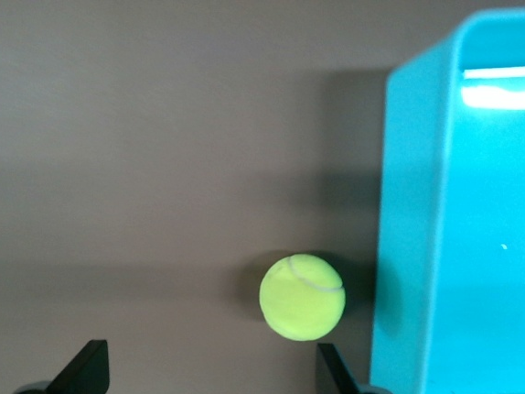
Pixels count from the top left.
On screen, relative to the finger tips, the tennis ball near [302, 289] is higher.
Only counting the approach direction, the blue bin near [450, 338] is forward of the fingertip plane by 16.1 centimetres.
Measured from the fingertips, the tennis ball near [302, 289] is 11.7 centimetres away.
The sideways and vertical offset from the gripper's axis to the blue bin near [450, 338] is 21.4 centimetres right and 7.1 centimetres down.
